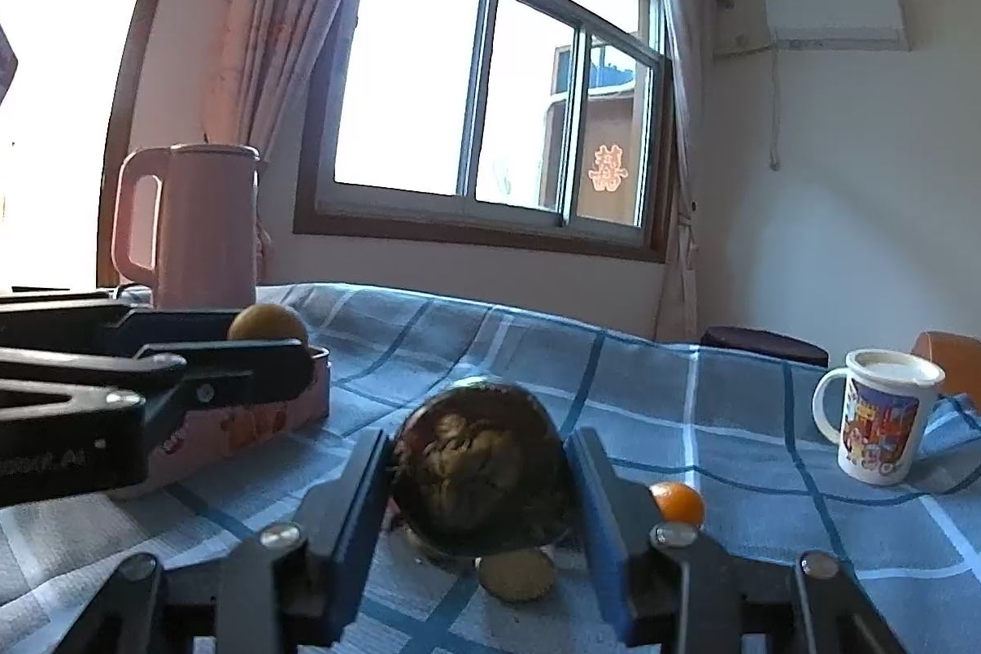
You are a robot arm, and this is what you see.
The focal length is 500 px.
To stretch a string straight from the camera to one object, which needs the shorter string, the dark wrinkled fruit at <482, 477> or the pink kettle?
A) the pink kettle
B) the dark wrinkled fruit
B)
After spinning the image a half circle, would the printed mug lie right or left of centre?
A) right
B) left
B)
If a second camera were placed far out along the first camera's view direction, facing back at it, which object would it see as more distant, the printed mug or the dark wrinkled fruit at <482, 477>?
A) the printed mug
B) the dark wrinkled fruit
B)
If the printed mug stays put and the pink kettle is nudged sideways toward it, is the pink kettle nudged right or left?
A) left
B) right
B)
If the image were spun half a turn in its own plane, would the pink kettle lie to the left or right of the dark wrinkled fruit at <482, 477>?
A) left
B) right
B)
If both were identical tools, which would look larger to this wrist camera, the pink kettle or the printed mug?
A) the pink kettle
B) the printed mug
B)
